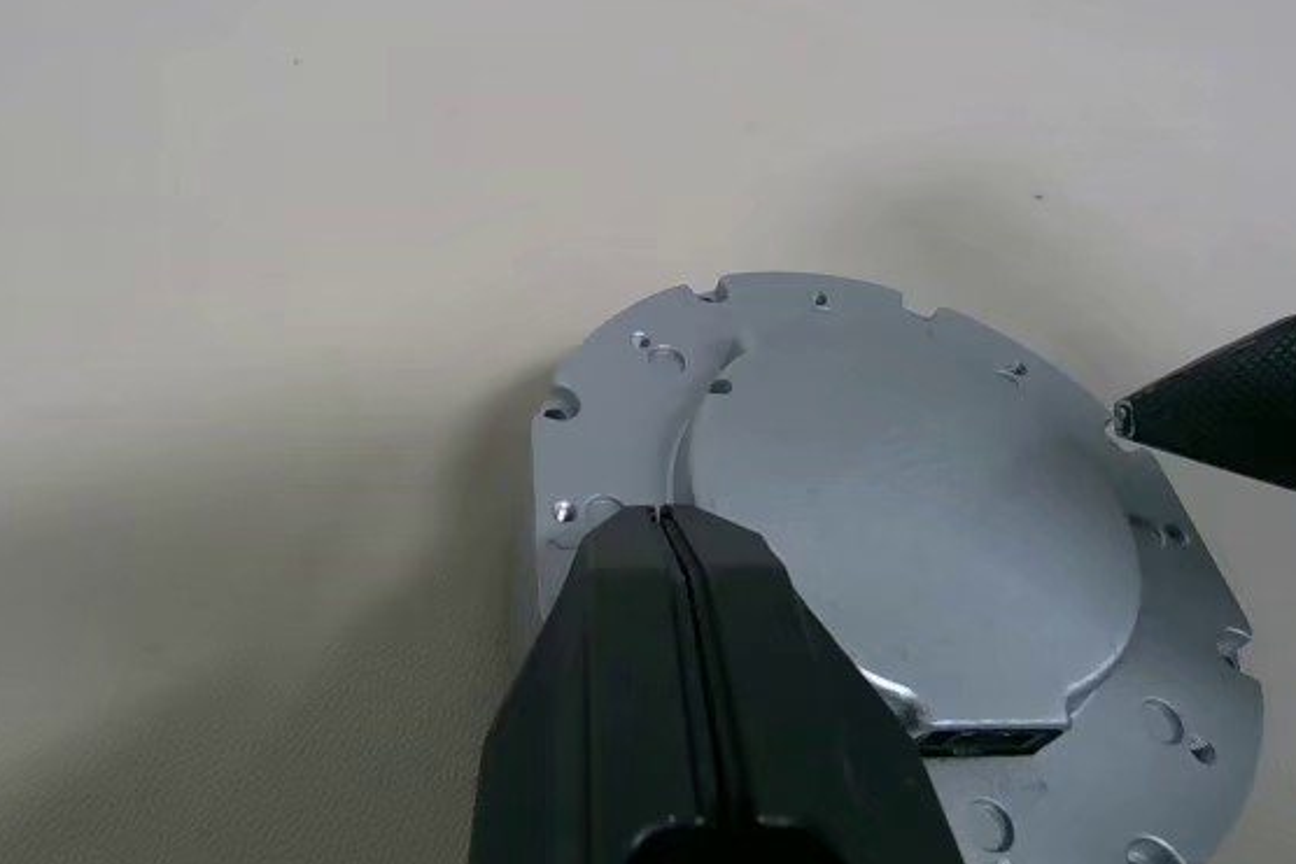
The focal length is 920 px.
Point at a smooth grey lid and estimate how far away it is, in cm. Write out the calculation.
Position in the image: (896, 527)
Edge pixels: (595, 333), (1239, 810)
Size in pixels = sqrt((1239 - 595)^2 + (810 - 333)^2) = 801 px
Actual size: about 9.4 cm
Distance from the camera = focal length * actual size / size in pixels = 920 * 9.4 / 801 = 10.8 cm
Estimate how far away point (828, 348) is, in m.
0.125
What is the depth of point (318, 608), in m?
0.129
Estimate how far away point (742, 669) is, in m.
0.064
